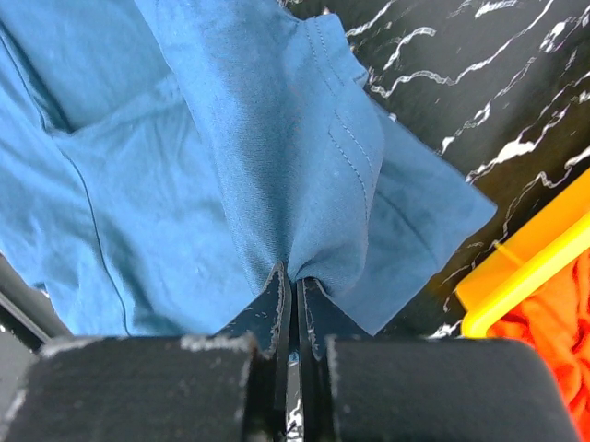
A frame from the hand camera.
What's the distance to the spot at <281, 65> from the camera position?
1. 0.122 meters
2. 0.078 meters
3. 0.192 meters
3. 0.192 meters
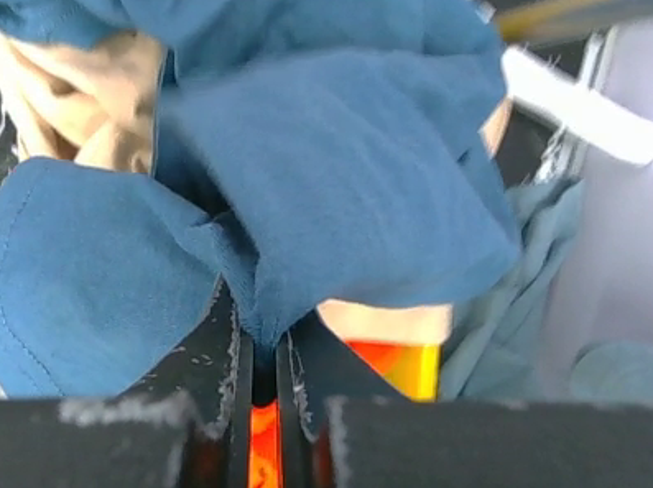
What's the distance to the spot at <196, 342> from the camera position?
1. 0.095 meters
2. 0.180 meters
1. 0.095 meters
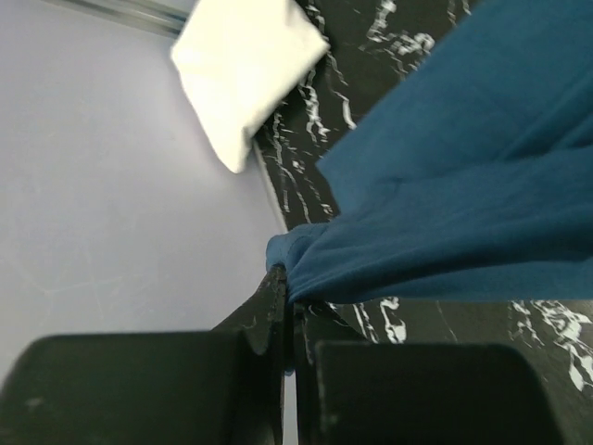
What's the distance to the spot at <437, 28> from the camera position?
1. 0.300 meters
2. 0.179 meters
1. 0.300 meters
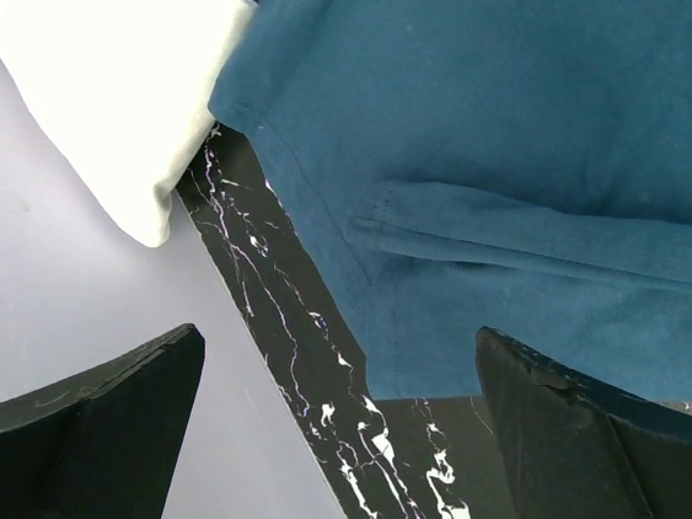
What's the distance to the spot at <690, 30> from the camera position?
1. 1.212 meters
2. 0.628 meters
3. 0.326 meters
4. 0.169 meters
4. 0.169 meters
